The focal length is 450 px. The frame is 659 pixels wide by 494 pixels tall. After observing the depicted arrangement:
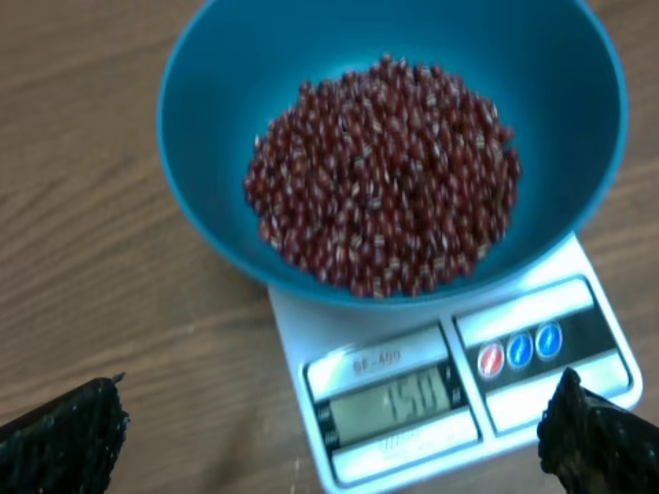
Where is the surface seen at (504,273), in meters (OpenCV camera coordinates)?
(0.053, 0.008, 0.132)

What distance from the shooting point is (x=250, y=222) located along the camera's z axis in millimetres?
204

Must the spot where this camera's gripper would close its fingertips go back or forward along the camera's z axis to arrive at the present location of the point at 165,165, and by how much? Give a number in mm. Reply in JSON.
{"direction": "forward", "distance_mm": 60}

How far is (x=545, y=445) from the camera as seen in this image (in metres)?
0.097

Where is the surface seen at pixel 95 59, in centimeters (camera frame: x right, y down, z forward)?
(-16.6, -13.3, 32.0)

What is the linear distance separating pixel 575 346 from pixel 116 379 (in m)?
0.228

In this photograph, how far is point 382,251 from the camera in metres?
0.187

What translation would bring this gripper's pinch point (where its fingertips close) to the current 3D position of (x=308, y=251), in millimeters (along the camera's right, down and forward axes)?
(-11, -32, 99)

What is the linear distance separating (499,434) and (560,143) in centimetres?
12.8

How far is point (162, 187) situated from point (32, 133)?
0.350 ft

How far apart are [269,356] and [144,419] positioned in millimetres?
69

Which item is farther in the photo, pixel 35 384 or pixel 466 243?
pixel 35 384

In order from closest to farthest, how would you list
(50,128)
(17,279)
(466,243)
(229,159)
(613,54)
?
(613,54) → (466,243) → (229,159) → (17,279) → (50,128)

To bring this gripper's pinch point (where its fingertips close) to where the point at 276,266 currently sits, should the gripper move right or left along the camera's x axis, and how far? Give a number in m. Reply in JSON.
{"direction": "left", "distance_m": 0.024}

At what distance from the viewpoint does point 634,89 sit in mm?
267

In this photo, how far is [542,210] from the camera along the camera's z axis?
176 millimetres

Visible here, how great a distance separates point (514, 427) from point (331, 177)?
0.137 m

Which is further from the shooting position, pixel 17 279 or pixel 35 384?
pixel 17 279

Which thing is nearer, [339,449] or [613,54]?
[613,54]

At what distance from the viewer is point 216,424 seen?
0.220 m

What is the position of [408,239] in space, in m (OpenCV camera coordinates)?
(0.033, -0.003, 0.186)

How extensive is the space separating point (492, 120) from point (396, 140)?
0.050 metres

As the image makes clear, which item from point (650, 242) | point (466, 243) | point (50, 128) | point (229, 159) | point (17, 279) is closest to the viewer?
point (466, 243)

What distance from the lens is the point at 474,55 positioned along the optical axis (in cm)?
21.3

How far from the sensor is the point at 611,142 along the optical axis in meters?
0.145

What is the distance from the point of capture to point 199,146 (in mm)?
185

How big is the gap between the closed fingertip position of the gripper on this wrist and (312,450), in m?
0.118
